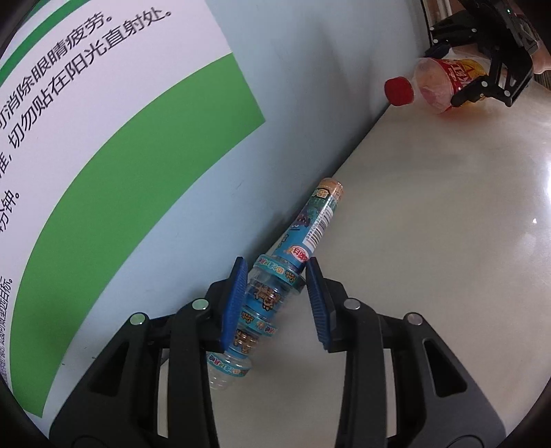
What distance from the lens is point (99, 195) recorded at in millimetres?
84

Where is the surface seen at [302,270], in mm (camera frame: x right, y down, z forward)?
(15, 31, 120)

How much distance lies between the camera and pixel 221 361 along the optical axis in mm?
95

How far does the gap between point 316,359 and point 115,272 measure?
13.1cm

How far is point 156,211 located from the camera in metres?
0.111

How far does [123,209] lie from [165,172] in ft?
0.108

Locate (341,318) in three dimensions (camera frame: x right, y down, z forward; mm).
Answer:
(26, 40, 74)

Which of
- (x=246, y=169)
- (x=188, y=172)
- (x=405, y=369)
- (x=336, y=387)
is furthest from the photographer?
(x=246, y=169)

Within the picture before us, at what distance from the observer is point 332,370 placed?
0.085m

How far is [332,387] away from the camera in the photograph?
78 mm

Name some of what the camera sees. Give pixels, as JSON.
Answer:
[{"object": "worktop", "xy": [430, 258]}]

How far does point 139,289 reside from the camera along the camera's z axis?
11.8 cm

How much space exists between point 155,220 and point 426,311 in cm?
16.0

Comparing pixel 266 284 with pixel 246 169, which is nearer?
pixel 266 284

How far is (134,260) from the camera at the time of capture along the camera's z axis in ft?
0.360

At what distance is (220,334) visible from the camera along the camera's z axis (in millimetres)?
68

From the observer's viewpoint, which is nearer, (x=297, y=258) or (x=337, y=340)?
(x=337, y=340)

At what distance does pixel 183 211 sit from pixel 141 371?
96mm
